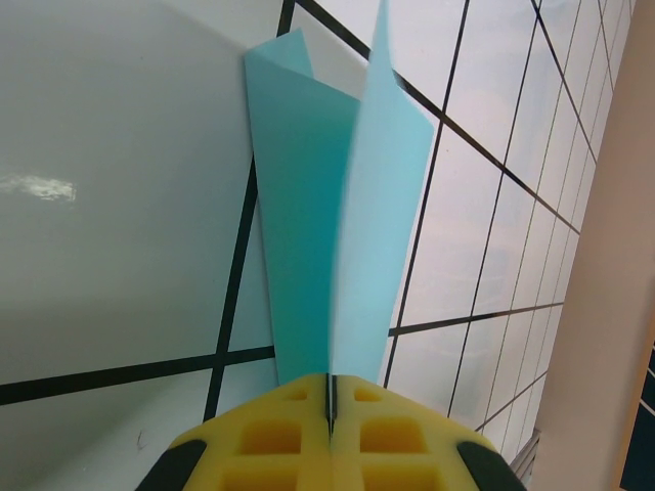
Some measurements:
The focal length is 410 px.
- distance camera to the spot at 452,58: 0.179 metres
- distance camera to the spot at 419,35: 0.155 metres
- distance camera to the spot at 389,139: 0.151 metres
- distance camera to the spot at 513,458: 0.498 metres
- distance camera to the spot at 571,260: 0.550 metres
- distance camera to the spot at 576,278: 0.612 metres
